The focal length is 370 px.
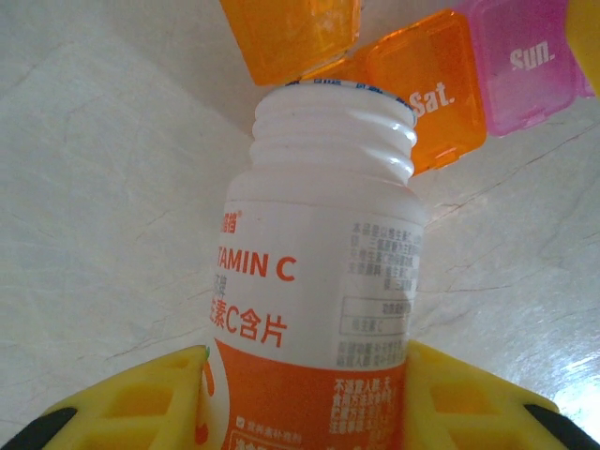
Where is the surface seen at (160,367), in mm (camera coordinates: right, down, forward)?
(-29, 30, 78)

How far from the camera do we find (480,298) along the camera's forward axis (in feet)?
0.538

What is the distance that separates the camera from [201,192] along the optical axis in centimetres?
12.8

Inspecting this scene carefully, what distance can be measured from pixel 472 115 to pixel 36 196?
139 millimetres

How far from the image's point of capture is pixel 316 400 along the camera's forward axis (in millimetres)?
67

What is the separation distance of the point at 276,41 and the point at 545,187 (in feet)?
0.409

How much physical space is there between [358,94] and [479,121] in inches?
2.10

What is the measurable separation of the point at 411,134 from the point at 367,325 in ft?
0.136

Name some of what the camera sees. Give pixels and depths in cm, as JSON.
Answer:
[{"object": "containers", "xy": [469, 80], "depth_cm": 10.1}, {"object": "white vitamin bottle", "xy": [323, 271], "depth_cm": 6.8}, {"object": "orange lid", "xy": [290, 37], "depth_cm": 8.1}]

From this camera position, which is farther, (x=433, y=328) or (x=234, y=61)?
(x=433, y=328)

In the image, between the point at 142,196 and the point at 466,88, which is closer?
the point at 466,88

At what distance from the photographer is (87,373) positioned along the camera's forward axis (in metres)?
0.152

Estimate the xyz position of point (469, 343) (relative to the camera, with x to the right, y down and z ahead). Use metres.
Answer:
(0.083, 0.056, 0.174)

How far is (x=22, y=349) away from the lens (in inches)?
5.64

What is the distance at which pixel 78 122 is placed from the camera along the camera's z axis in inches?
4.46

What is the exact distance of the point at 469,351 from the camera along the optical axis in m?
0.176

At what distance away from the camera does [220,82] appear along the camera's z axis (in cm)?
11.4

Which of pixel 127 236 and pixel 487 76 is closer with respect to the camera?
pixel 487 76
